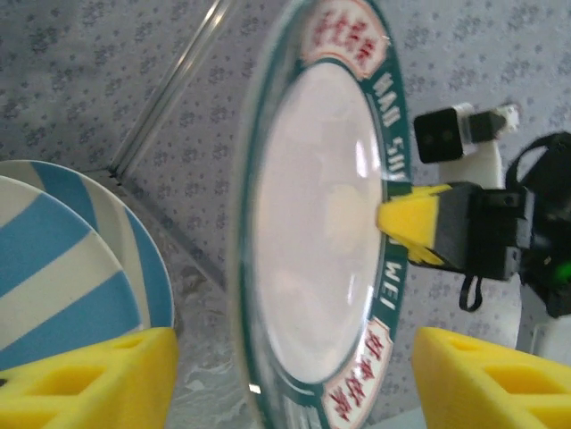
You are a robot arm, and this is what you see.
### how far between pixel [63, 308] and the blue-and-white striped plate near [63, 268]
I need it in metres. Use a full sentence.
Pixel [63, 308] and the blue-and-white striped plate near [63, 268] sit about 0.028 meters from each other.

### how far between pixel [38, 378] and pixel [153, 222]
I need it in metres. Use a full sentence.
Pixel [38, 378] and pixel [153, 222] sit about 0.848 meters from each other.

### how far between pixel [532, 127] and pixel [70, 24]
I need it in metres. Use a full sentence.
Pixel [532, 127] and pixel [70, 24] sit about 0.807 meters from each other.

